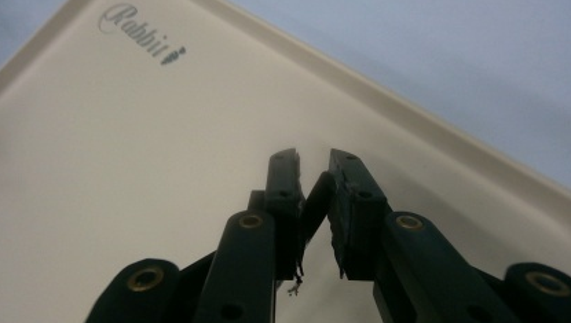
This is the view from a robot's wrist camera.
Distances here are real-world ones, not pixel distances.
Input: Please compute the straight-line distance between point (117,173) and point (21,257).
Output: About 3.2 inches
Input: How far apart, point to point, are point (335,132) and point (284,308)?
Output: About 3.5 inches
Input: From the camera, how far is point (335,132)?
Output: About 6.2 inches
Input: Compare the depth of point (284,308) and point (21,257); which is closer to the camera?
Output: Point (284,308)
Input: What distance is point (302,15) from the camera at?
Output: About 7.6 inches
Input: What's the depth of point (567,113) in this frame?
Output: About 5.3 inches
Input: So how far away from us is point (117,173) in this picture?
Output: About 7.4 inches
